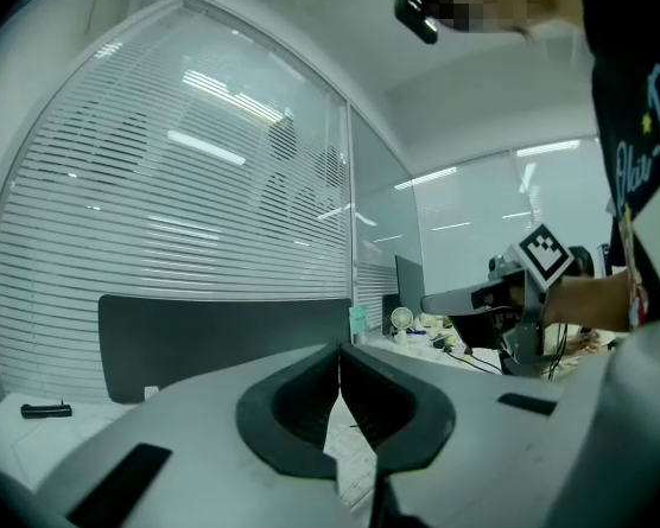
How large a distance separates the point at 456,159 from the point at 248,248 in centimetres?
225.0

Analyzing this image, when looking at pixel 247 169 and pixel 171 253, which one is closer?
pixel 171 253

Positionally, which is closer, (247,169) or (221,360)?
(221,360)

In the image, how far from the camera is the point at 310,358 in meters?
0.087

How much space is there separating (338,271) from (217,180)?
59.0 centimetres

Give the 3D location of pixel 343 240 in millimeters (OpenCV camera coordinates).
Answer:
(66, -115, 857)

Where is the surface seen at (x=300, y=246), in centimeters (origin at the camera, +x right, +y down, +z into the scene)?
(-11.0, -6.7, 67.0)

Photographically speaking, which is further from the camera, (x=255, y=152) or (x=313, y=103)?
(x=313, y=103)

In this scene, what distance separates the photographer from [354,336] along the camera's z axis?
73.3 cm

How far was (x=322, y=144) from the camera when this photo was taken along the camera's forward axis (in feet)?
2.675

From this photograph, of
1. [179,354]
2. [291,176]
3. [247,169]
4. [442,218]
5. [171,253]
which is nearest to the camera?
[179,354]

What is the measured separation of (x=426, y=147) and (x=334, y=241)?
195.7 centimetres

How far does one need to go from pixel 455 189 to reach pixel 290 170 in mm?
1834

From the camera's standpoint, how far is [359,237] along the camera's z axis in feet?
3.019

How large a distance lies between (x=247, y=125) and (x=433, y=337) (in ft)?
4.030

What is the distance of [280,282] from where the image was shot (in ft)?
1.944

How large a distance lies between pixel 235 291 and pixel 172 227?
0.798 feet

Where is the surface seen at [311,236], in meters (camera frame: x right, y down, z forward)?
(-0.074, -0.110, 0.713)

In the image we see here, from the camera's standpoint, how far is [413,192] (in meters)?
1.837

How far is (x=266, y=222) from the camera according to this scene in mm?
573

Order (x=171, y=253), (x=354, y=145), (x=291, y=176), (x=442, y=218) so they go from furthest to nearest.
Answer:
(x=442, y=218) > (x=354, y=145) > (x=291, y=176) > (x=171, y=253)

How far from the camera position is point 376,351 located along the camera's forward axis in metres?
0.096

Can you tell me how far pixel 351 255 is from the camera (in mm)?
854
